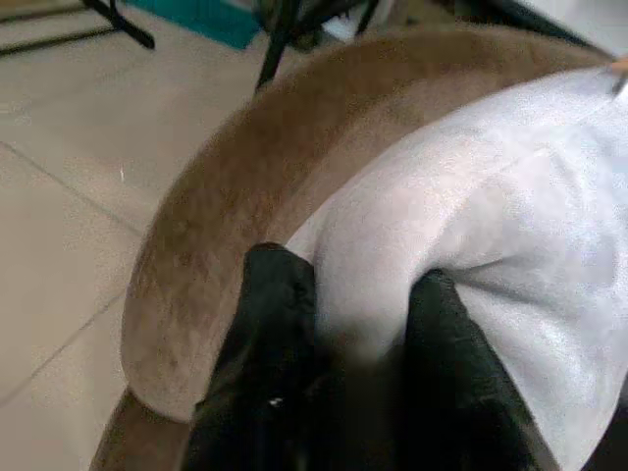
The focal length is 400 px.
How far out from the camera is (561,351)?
101 mm

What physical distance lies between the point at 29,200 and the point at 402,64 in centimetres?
87.4

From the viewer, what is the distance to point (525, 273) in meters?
0.09

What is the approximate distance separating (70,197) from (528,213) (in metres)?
1.01

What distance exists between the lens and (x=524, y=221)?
0.09 meters

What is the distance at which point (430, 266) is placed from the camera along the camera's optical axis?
0.07m

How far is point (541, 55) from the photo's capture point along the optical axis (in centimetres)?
38.5

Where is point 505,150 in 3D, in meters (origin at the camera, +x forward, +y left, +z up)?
(0.096, -0.046, 0.020)

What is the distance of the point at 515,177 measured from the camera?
0.09m

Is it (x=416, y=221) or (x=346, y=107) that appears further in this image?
(x=346, y=107)

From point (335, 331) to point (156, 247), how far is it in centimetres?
21.8

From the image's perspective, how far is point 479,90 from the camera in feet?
1.16

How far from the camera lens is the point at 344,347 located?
2.57 inches

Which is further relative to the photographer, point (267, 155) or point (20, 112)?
point (20, 112)

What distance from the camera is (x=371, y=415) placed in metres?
0.06

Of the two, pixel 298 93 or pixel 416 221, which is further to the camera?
pixel 298 93

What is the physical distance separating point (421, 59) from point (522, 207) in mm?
293

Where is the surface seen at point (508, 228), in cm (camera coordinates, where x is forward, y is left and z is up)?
(8.8, -4.3, 0.1)

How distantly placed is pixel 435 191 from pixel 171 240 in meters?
0.21

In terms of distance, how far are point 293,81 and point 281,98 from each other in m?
0.02

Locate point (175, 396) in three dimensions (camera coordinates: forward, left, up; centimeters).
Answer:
(28.5, 10.1, -11.9)

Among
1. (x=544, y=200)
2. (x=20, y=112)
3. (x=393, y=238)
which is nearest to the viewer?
(x=393, y=238)

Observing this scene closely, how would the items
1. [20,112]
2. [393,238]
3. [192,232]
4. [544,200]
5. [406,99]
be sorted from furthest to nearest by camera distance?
[20,112] > [406,99] > [192,232] > [544,200] > [393,238]
